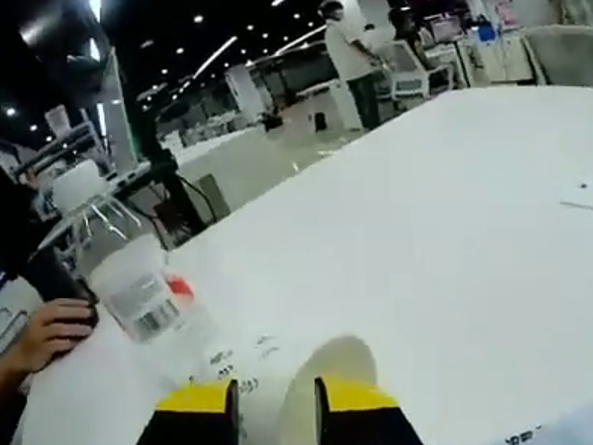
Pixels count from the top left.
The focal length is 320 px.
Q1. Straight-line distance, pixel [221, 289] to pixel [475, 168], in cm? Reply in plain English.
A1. Between pixel [221, 289] and pixel [475, 168], the distance is 34.1 cm.

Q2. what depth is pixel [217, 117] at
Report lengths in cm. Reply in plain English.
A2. The camera sees pixel [217, 117] at a depth of 521.6 cm.

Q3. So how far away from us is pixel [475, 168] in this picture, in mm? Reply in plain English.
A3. Pixel [475, 168] appears at a camera distance of 356 mm.

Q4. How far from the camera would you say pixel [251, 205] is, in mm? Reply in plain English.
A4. Measured from the camera, pixel [251, 205] is 562 mm away.

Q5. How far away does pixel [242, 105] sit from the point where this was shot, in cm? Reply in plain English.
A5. Pixel [242, 105] sits 529.4 cm from the camera.

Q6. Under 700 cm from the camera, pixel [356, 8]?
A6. yes

